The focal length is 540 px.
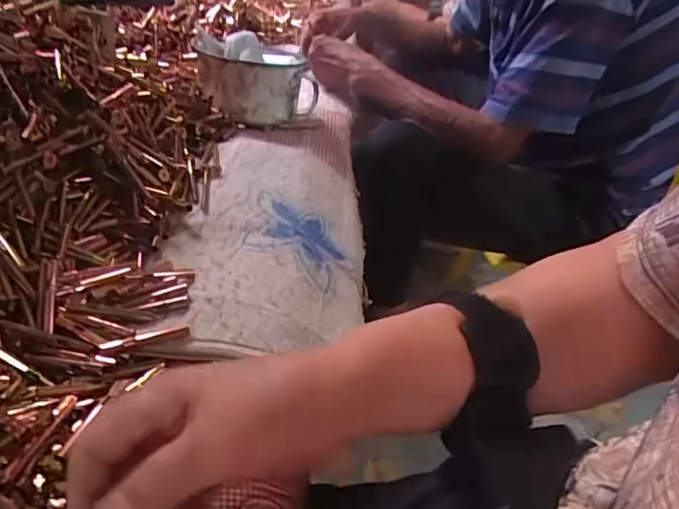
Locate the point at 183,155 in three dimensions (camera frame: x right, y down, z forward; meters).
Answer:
(-0.163, -0.104, 0.550)

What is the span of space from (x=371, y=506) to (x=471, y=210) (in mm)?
628

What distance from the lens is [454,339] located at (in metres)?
0.256

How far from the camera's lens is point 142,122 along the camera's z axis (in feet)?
1.690

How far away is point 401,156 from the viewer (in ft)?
2.629

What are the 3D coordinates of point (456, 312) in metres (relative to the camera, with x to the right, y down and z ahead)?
(0.057, 0.029, 0.268)

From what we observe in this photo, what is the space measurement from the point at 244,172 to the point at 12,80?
0.726ft

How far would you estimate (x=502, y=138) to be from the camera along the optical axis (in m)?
0.780

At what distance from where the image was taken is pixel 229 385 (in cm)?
22.0

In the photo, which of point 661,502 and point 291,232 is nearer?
point 661,502

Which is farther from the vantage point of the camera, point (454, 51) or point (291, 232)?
point (454, 51)

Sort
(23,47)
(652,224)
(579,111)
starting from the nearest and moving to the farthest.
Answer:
(652,224) → (23,47) → (579,111)

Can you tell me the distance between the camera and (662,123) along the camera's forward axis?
839 mm

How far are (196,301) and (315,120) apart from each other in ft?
1.429

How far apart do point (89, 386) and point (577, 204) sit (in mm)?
797

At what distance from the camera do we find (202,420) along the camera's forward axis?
20.8 centimetres

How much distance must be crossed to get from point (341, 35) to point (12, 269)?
34.50 inches

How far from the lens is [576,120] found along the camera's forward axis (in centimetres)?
76.8

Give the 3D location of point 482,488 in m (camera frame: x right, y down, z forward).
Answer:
(0.091, 0.149, 0.350)

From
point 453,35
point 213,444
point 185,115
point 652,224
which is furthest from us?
point 453,35

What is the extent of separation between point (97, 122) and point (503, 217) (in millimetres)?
667

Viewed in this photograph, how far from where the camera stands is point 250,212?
1.627ft

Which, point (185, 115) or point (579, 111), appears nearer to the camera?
point (185, 115)
